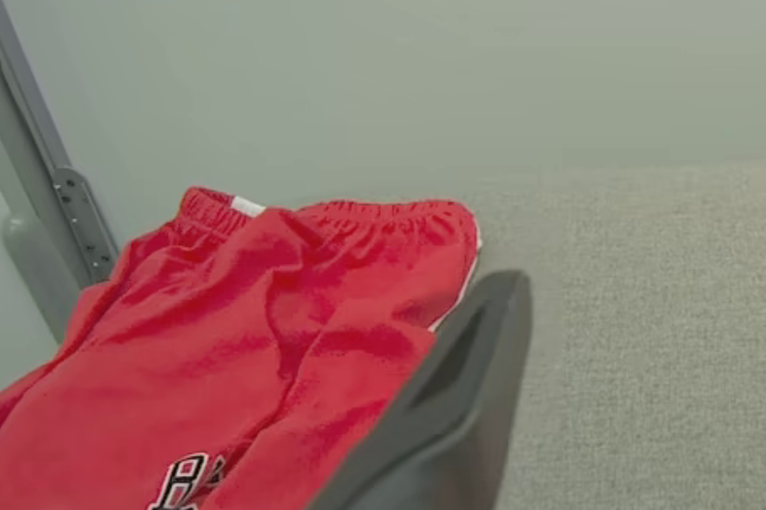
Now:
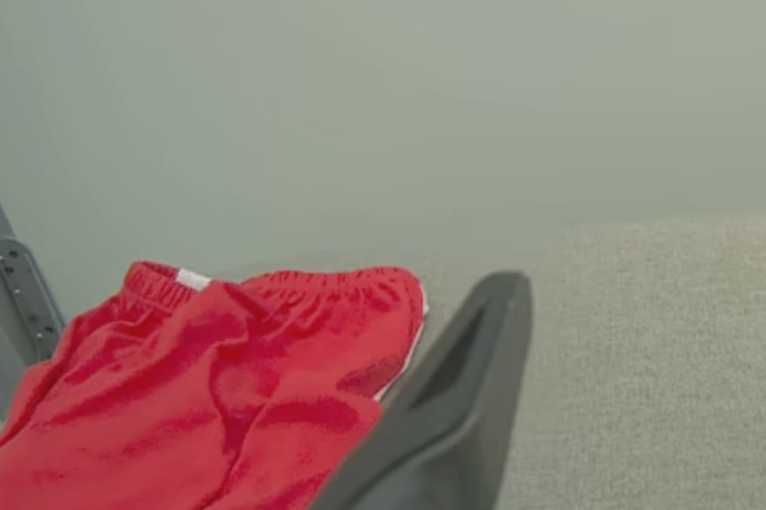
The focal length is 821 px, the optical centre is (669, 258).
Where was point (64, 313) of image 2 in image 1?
[120, 241]
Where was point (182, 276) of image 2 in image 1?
[237, 203]
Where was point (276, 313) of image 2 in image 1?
[331, 242]
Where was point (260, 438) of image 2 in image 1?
[315, 364]
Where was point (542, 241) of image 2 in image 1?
[595, 180]
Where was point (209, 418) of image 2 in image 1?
[265, 342]
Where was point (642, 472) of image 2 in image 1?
[700, 414]
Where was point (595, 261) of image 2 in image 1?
[650, 203]
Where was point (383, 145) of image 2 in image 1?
[432, 84]
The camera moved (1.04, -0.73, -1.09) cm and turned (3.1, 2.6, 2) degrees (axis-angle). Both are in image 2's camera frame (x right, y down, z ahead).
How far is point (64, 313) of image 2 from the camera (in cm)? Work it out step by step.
Match in image 1: (120, 241)
Lens distortion: too large to triangulate
Estimated depth ≈ 90.7 cm
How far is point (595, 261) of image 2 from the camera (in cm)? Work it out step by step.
Match in image 1: (650, 203)
Lens distortion: small
Without the rotation = (650, 203) rotated by (-3.1, -2.6, -2) degrees = (612, 249)
Shift in x = 612 - 595 = 17 px
Pixels from centre = 612 - 669 = -57 px
Depth = (focal length × move right - pixels from centre × move ahead) / shift = (821 × 1.04 - (-57) × (-1.09)) / 17 = (853.84 - 62.13) / 17 = 791.71 / 17 = 46.6 cm
